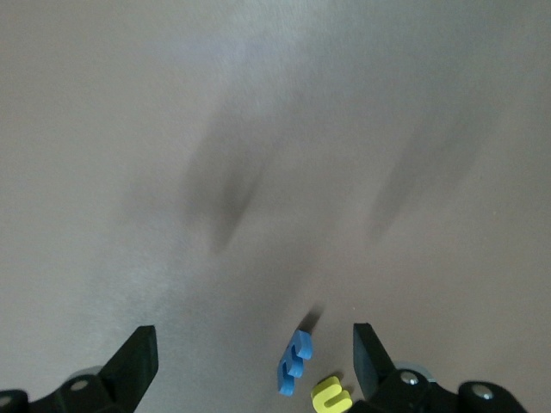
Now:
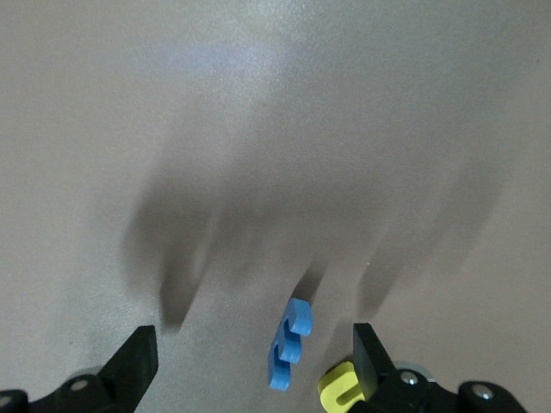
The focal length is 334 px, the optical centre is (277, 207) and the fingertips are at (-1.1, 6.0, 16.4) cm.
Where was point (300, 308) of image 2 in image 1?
[303, 338]
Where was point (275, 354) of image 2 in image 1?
[284, 369]
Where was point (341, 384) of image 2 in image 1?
[328, 392]
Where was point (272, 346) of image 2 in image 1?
[280, 363]
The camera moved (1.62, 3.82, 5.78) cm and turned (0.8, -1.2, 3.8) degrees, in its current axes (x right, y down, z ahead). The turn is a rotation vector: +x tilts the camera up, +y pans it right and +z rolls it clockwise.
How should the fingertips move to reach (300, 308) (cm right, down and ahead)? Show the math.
Match in image 1: (303, 338)
Lens distortion: small
Corrected for the turn = (303, 338) rotated by (-0.8, 1.2, -3.8) degrees = (319, 341)
Shift in y = 341 - 308 = 33 px
Pixels from centre = 341 - 207 = 134 px
Depth = (focal length * move down - pixels from centre * move ahead) / shift = (334 * 3.82 - 134 * 5.78) / 33 = (1275.88 - 774.52) / 33 = 501.36 / 33 = 15.2 cm
Right of the camera = (x - centre x) * depth / focal length = (300 - 277) * 15.2 / 334 = 1.0 cm
Down from the camera = (y - centre y) * depth / focal length = (308 - 207) * 15.2 / 334 = 4.6 cm
Offset = (right, down, depth) - fingertips = (1.0, 4.6, 15.2) - (-1.1, 6.0, 16.4) = (2.1, -1.4, -1.2) cm
Between the fingers? maybe
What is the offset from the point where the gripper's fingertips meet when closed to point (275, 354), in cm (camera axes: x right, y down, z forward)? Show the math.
Match in image 1: (284, 369)
Lens distortion: small
Corrected for the turn = (284, 369) rotated by (-0.8, 1.2, -3.8) degrees = (302, 374)
Shift in x = 302 - 275 = 27 px
Pixels from centre = 302 - 277 = 25 px
Depth = (focal length * move right - pixels from centre * move ahead) / shift = (334 * 1.62 - 25 * 5.78) / 27 = (541.08 - 144.5) / 27 = 396.58 / 27 = 14.7 cm
Right of the camera = (x - centre x) * depth / focal length = (275 - 277) * 14.7 / 334 = -0.1 cm
Down from the camera = (y - centre y) * depth / focal length = (354 - 207) * 14.7 / 334 = 6.5 cm
Offset = (right, down, depth) - fingertips = (-0.1, 6.5, 14.7) - (-1.1, 6.0, 16.4) = (1.0, 0.5, -1.7) cm
Between the fingers? yes
